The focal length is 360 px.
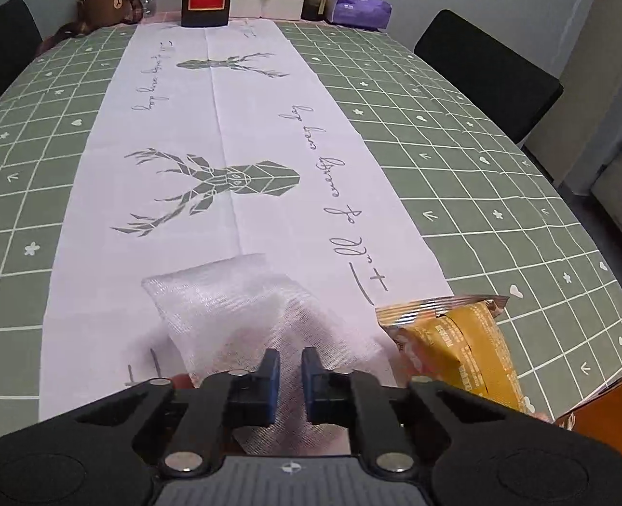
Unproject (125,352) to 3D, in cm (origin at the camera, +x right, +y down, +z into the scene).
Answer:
(-10.9, 5.8, 18.7)

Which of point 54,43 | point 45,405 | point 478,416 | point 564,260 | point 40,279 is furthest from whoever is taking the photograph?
point 54,43

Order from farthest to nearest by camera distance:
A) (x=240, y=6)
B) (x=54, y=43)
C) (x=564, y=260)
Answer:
(x=240, y=6)
(x=54, y=43)
(x=564, y=260)

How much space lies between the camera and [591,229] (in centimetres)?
187.1

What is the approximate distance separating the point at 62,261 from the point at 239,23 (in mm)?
642

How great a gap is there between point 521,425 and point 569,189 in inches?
105.22

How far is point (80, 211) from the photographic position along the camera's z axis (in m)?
0.246

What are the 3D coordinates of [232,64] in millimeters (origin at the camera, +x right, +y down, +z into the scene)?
(-110, -277, 468)

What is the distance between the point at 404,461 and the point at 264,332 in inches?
4.35

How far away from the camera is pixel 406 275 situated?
270 mm

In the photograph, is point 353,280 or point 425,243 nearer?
point 353,280

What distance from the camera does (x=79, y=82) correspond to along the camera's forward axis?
385 mm

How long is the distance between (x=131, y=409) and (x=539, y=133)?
2912mm

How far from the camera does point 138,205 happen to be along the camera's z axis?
26.2 centimetres

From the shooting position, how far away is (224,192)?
28.9 cm

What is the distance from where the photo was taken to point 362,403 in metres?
0.085

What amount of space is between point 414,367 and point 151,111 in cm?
36.3

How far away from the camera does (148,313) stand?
0.680ft

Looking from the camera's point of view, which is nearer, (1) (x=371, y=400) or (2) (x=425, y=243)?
(1) (x=371, y=400)

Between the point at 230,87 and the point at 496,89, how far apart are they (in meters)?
0.491

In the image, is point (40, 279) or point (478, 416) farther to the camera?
point (40, 279)

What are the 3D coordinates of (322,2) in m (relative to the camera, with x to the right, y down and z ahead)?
(0.037, -0.599, 0.710)

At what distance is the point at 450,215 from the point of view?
333 mm
